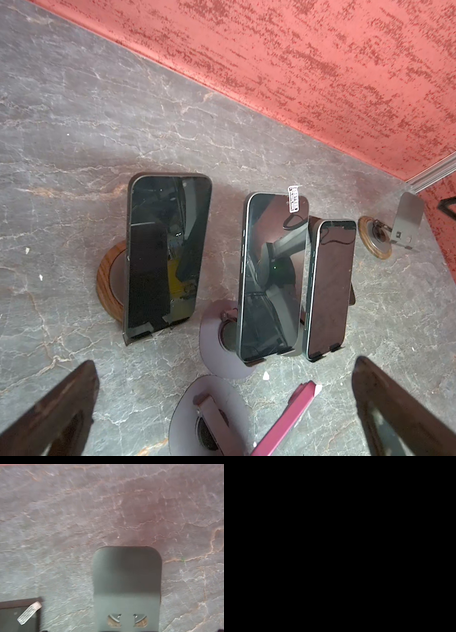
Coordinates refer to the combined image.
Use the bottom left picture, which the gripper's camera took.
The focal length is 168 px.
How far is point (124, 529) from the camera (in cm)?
27.2
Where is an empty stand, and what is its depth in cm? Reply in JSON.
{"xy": [126, 587], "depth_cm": 17.0}
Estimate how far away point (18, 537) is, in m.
0.26
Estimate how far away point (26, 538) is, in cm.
26.3
